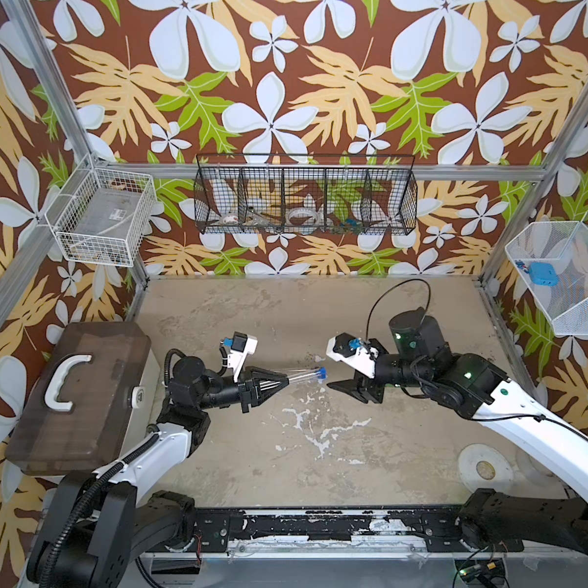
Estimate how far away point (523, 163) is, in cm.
94.7
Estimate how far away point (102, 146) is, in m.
0.910
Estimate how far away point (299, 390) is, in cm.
96.8
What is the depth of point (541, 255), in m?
0.994
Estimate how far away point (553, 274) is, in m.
0.875
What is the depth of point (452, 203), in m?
1.043
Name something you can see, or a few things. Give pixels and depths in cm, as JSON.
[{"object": "white tape roll", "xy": [479, 466], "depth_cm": 83.8}, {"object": "white wire basket", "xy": [102, 216], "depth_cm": 87.2}, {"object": "brown plastic case", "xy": [76, 405], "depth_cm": 72.2}, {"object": "blue object in basket", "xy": [541, 273], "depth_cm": 87.1}, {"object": "black base rail", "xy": [229, 529], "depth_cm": 75.8}, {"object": "white mesh basket", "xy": [587, 282], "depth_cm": 82.3}]
